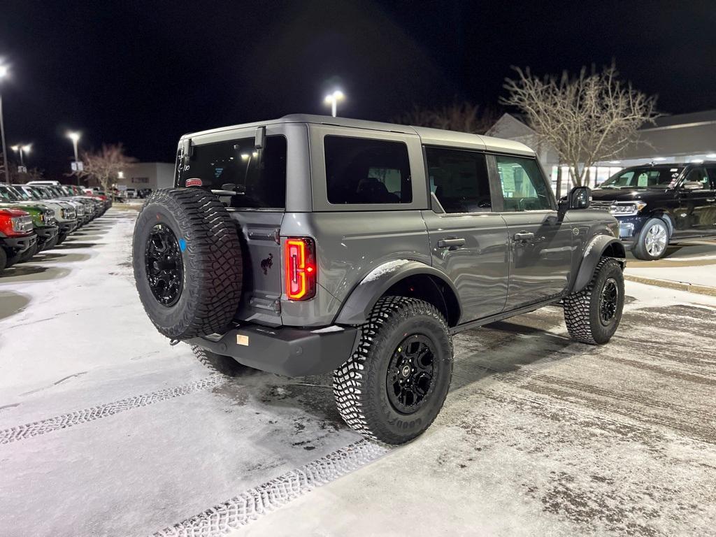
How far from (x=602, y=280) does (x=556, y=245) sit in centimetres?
86

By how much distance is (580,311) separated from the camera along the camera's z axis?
547 centimetres

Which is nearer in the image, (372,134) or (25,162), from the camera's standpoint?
(372,134)

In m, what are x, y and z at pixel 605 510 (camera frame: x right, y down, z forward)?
(1.29, 1.26, 2.77)

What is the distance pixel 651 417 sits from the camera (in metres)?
3.89

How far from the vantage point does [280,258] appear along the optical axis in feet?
10.2

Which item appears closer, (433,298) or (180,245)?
(180,245)

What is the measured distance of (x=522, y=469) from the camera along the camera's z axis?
316 cm

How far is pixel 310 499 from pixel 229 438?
95 centimetres

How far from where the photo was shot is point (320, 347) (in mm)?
3104

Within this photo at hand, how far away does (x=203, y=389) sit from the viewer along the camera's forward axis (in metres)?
4.43

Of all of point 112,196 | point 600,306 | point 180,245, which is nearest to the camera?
point 180,245

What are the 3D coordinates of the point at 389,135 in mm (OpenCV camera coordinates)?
(222, -926, 3715)

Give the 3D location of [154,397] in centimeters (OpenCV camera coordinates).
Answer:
(-162, 103, 425)

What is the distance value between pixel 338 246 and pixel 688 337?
16.0ft

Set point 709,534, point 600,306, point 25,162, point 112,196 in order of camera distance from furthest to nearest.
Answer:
point 25,162 > point 112,196 > point 600,306 > point 709,534

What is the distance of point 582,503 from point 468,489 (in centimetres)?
59

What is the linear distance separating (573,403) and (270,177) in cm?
288

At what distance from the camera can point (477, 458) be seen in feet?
10.8

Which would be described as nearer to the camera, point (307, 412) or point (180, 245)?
point (180, 245)

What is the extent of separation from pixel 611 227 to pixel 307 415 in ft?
13.1

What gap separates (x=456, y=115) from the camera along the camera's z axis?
32.5 m

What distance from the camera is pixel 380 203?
11.7ft
